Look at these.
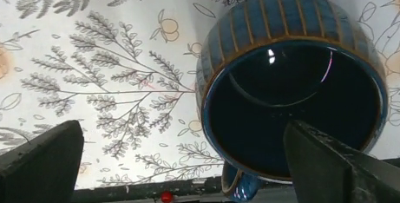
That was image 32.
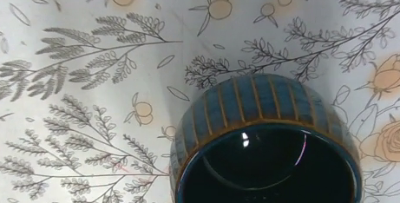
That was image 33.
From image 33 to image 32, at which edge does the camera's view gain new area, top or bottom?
bottom

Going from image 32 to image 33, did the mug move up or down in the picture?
down

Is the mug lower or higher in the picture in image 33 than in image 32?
lower

